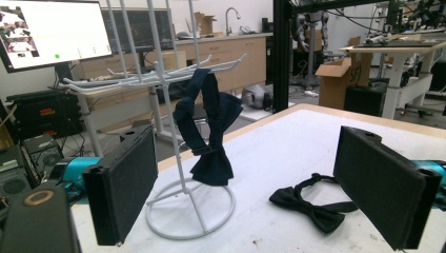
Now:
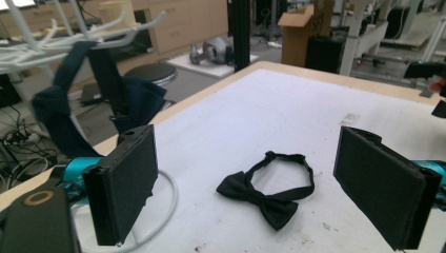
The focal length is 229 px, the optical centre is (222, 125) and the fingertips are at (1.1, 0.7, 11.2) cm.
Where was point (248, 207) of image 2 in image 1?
[298, 215]
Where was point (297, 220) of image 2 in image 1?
[344, 229]
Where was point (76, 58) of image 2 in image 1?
[201, 79]
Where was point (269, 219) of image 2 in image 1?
[319, 224]
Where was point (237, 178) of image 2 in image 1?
[287, 191]
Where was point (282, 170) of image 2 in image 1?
[327, 189]
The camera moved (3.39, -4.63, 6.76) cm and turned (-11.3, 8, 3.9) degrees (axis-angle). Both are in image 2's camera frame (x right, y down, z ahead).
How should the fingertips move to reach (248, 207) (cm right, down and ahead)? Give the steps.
In image 1: (298, 215)
Lens distortion: small
With the camera's turn undone = (298, 215) rotated by (11.3, -8, -3.9) degrees = (265, 160)
Disparity in y = 160 - 207 = -47 px
Pixels from centre = 160 - 125 = 35 px
Depth = (focal length × move down - pixels from centre × move ahead) / disparity = (229 × (-4.63) - 35 × 6.76) / (-47) = (-1060.27 - 236.6) / (-47) = -1296.87 / (-47) = 27.6 cm
Right of the camera = (x - centre x) × depth / focal length = (248 - 222) × 27.6 / 229 = 3.1 cm
Down from the camera = (y - centre y) × depth / focal length = (207 - 125) × 27.6 / 229 = 9.9 cm
Offset = (right, down, depth) - fingertips = (3.1, 9.9, 27.6) - (1.1, 0.7, 11.2) = (2.0, 9.2, 16.4) cm
Between the fingers? no
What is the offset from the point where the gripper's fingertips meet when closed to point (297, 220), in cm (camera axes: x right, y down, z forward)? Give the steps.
In image 1: (344, 229)
Lens distortion: small
With the camera's turn undone = (344, 229) rotated by (11.3, -8, -3.9) degrees = (304, 168)
Disparity in y = 168 - 220 = -52 px
Pixels from centre = 168 - 125 = 43 px
Depth = (focal length × move down - pixels from centre × move ahead) / disparity = (229 × (-4.63) - 43 × 6.76) / (-52) = (-1060.27 - 290.68) / (-52) = -1350.95 / (-52) = 26.0 cm
Right of the camera = (x - centre x) × depth / focal length = (297 - 222) × 26.0 / 229 = 8.5 cm
Down from the camera = (y - centre y) × depth / focal length = (220 - 125) × 26.0 / 229 = 10.8 cm
Offset = (right, down, depth) - fingertips = (8.5, 10.8, 26.0) - (1.1, 0.7, 11.2) = (7.4, 10.1, 14.8) cm
Between the fingers? no
